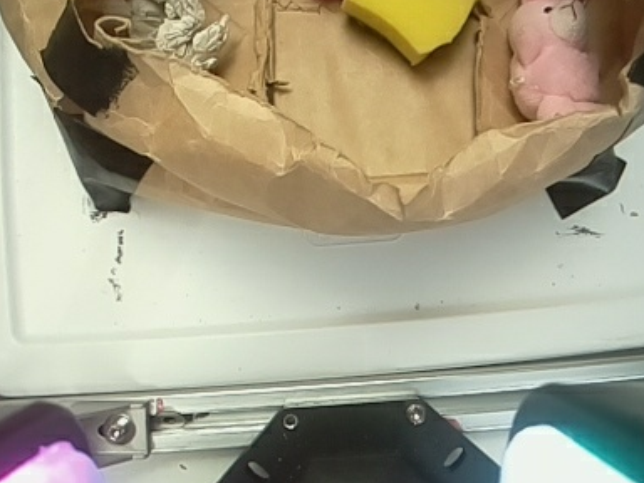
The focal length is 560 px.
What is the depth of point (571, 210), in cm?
27.4
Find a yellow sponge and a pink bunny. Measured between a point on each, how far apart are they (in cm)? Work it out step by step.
Yellow sponge: at (418, 7), depth ≈ 25.1 cm
Pink bunny: at (552, 69), depth ≈ 24.7 cm
Offset across the image ≈ 6.7 cm
Depth offset = 25.1 - 24.7 = 0.4 cm
Straight-line distance = √(offset across the image² + depth offset²) = √(6.7² + 0.4²) = 6.7 cm
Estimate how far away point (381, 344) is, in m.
0.276
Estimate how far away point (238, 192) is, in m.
0.178
